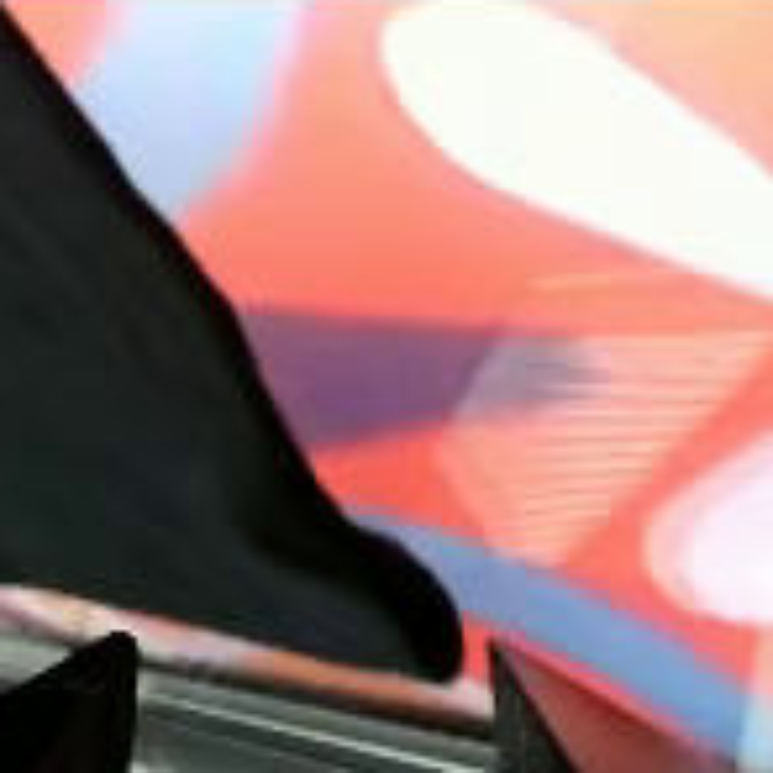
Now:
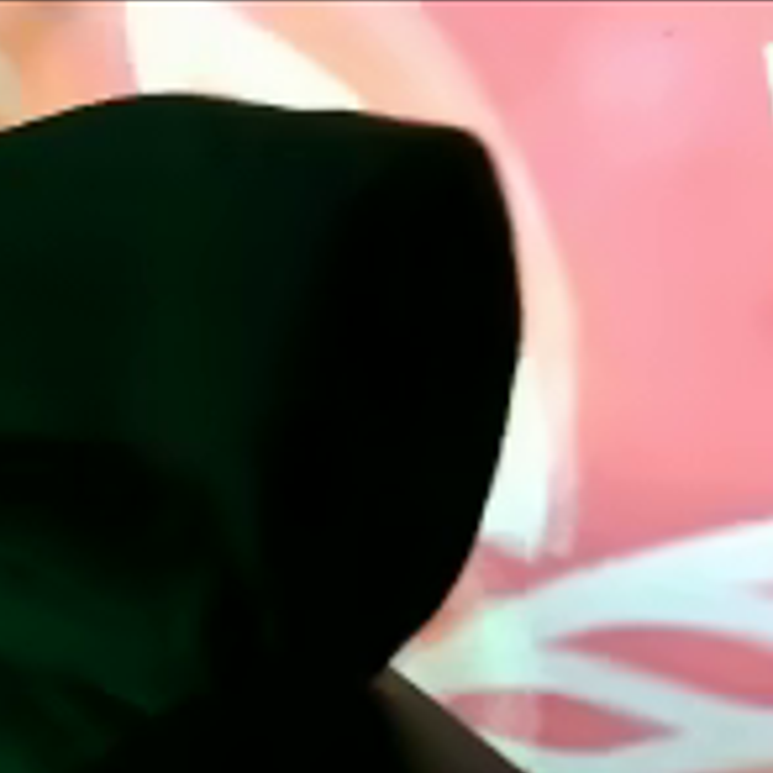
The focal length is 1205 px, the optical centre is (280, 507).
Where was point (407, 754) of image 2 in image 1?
on the gripper
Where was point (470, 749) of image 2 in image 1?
on the gripper
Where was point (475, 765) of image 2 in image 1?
on the gripper
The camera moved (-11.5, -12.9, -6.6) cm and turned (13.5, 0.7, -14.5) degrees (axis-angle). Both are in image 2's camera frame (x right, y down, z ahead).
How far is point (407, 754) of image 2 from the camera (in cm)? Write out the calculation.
In image 1: it moves with the camera, so can't triangulate
Depth by eye ≈ 14.9 cm
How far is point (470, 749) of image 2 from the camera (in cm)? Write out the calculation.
In image 1: it moves with the camera, so can't triangulate
Depth by eye ≈ 15.1 cm
